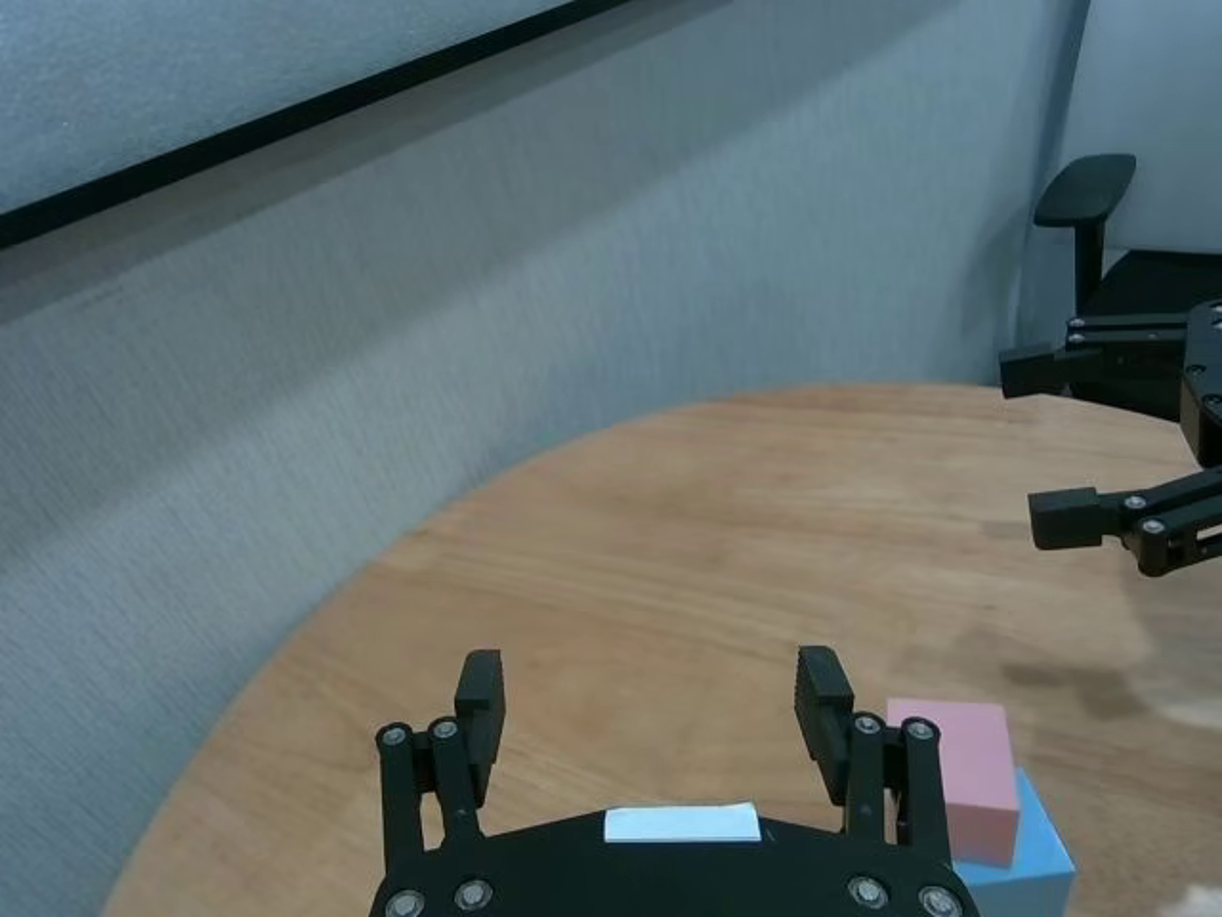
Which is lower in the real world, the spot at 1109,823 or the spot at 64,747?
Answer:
the spot at 1109,823
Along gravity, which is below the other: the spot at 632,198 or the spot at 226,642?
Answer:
the spot at 226,642
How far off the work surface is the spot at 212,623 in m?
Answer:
0.031 m
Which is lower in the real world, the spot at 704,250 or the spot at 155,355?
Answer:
the spot at 704,250
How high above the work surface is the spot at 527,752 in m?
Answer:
0.000 m
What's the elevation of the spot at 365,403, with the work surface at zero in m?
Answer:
0.091 m
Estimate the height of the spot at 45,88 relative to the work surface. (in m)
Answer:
0.282 m
